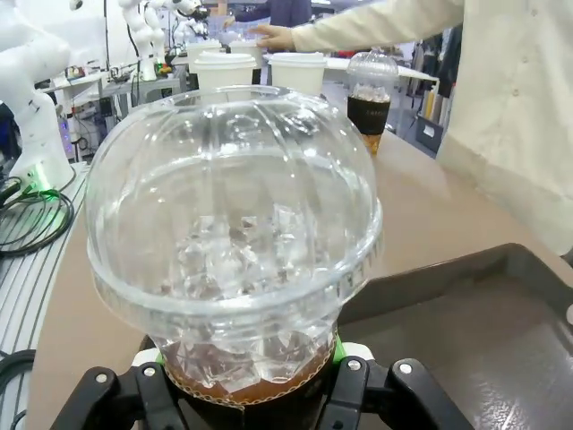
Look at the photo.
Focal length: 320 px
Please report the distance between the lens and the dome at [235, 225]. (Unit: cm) 7.8 centimetres.
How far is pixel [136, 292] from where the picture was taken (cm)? 7.1 centimetres.
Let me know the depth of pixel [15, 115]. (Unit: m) 0.541 metres.
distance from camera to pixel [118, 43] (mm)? 2089 millimetres.
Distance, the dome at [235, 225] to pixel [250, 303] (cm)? 1.9 centimetres.
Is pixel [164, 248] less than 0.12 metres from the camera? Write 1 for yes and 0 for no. 1
